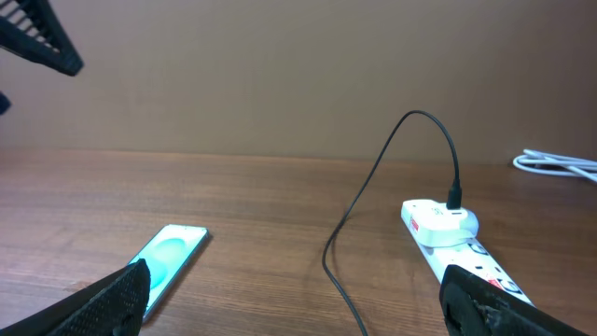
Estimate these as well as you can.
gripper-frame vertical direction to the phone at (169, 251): down
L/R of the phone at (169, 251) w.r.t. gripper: left
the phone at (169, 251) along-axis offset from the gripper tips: 22.4cm
